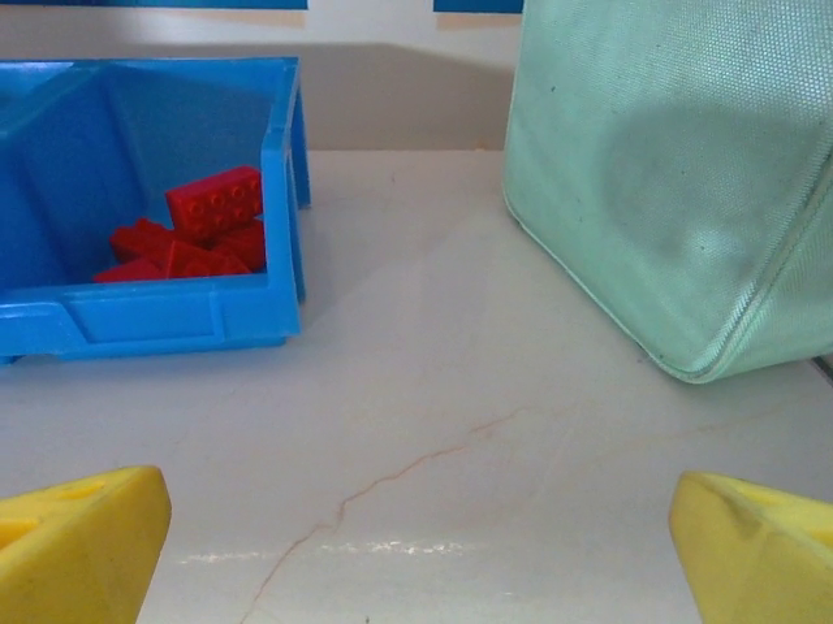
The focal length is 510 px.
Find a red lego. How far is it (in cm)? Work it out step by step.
Location: (210, 207)
Edge pixels: (208, 176), (227, 230)
Apparent size = sqrt((227 - 208)^2 + (230 - 176)^2) = 57 px
Real size ≈ 3.7 cm
Depth = focal length * real size / apparent size = 510 * 3.7 / 57 = 33.1 cm
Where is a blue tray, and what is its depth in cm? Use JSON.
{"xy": [99, 135], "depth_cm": 35.3}
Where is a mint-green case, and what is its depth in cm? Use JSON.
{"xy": [669, 139], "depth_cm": 25.6}
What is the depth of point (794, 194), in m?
0.203
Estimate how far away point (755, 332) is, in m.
0.240
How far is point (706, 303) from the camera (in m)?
0.255
